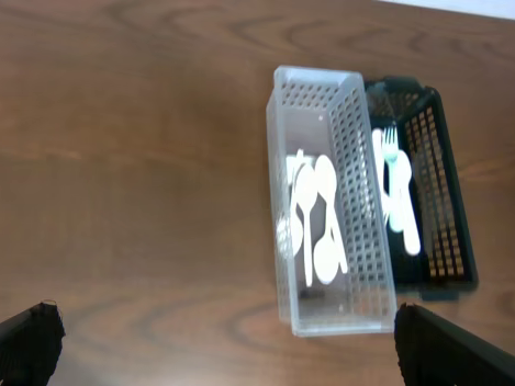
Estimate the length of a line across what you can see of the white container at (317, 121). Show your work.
True size ≈ 34.0 cm
Edge pixels: (321, 70), (339, 334)
Size in pixels = √((339 - 321)² + (334 - 70)²) = 265 px
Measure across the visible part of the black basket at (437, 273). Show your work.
True size ≈ 30.8 cm
Edge pixels: (395, 76), (440, 299)
Size in pixels = √((440 - 395)² + (299 - 76)²) = 227 px
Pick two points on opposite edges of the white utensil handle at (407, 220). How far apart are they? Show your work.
True size ≈ 10.1 cm
Edge pixels: (402, 187), (414, 254)
Size in pixels = √((414 - 402)² + (254 - 187)²) = 68 px
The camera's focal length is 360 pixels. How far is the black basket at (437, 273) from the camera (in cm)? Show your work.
Depth = focal length × true size / size in pixels = 360 × 30.8 / 227 = 48.8 cm
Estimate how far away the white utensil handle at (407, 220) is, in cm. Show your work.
Depth = focal length × true size / size in pixels = 360 × 10.1 / 68 = 53.5 cm
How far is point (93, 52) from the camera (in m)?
0.539
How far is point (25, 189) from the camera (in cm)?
46.7
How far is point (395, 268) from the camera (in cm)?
51.7
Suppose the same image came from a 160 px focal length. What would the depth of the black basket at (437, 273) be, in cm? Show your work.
Depth = focal length × true size / size in pixels = 160 × 30.8 / 227 = 21.7 cm
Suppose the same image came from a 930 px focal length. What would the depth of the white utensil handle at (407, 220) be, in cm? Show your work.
Depth = focal length × true size / size in pixels = 930 × 10.1 / 68 = 138.1 cm
